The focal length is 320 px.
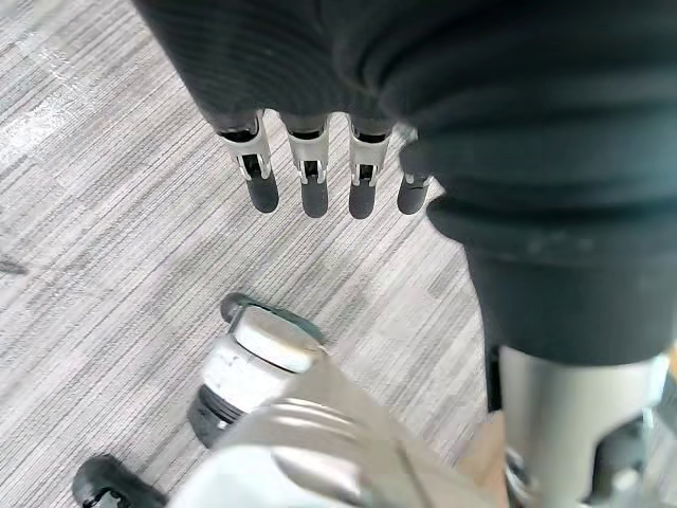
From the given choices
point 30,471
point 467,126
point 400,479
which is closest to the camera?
point 467,126

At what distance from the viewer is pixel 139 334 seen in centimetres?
51.0

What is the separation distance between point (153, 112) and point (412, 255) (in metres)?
0.520

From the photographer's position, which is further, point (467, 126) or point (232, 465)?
point (232, 465)

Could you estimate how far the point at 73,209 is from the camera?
0.503 meters

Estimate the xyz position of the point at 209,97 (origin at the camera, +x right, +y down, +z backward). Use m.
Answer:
(-0.039, -0.046, -0.091)

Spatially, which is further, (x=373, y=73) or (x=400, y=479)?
(x=400, y=479)

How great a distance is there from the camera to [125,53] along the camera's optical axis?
21.34 inches

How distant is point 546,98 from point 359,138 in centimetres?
10.2

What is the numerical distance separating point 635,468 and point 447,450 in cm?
63.7

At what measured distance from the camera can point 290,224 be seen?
0.581 metres

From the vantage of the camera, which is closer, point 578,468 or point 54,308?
point 578,468

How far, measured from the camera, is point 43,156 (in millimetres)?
503

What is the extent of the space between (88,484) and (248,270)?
383mm

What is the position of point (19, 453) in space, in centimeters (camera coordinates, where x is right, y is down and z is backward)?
(-48.8, 28.6, -46.8)

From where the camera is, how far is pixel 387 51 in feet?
0.181

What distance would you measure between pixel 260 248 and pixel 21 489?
1.655 ft

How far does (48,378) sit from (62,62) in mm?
501

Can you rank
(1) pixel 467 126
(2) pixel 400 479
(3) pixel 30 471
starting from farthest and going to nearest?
1. (3) pixel 30 471
2. (2) pixel 400 479
3. (1) pixel 467 126

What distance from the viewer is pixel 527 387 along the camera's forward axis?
7.0cm

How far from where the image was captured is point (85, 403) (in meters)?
0.491

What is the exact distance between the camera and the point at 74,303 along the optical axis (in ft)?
1.626

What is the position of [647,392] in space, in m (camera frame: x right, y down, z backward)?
(0.054, 0.024, -0.058)
